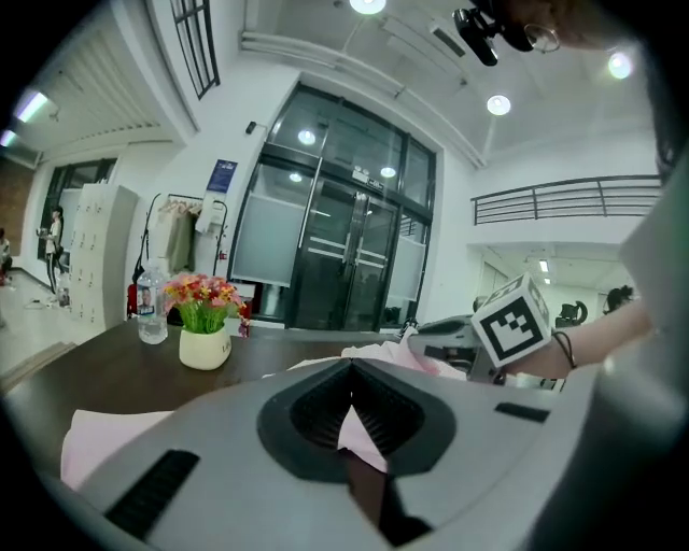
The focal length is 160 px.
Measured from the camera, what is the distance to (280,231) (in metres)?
2.226

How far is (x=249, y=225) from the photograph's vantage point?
2049mm

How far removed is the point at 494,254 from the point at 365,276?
176.03 inches

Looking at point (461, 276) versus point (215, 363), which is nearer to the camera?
point (215, 363)

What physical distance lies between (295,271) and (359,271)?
1040 mm

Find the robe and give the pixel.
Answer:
(109, 441)

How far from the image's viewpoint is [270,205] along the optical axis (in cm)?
213.0

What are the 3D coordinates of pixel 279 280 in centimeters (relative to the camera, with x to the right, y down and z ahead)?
(-99.6, 3.7, 228.7)

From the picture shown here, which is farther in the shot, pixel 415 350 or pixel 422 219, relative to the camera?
pixel 422 219

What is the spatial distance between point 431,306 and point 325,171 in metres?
3.139

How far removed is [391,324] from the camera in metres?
3.140

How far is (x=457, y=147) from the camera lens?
9.580 ft

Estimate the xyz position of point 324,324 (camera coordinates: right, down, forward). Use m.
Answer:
(-0.370, 0.761, 2.581)

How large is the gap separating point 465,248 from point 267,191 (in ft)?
14.025

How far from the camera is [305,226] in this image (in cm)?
224.8

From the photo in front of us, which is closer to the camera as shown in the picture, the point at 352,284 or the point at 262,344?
the point at 262,344

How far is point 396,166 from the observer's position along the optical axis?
2.906 m

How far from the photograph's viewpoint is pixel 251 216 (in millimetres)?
2047
